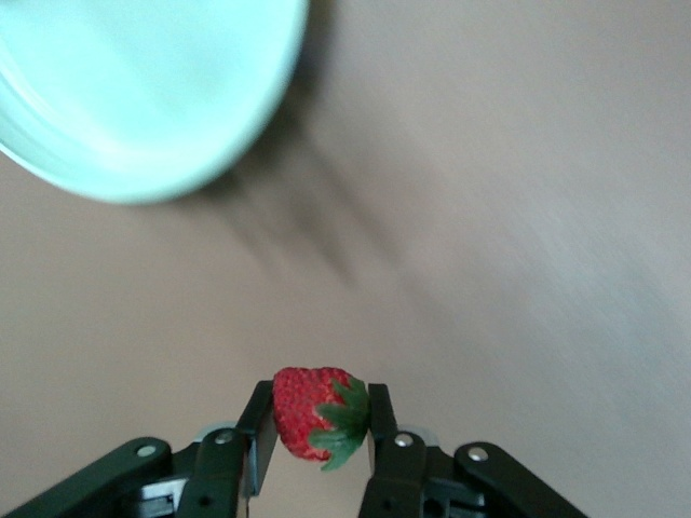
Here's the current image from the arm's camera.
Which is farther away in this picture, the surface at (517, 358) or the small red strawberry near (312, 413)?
the surface at (517, 358)
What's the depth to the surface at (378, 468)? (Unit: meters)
0.099 meters
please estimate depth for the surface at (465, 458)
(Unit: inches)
4.2 inches
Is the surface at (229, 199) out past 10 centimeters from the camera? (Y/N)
Y
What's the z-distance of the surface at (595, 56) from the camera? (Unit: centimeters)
16.6 centimeters
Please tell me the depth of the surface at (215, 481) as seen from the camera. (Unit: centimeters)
9.1 centimeters
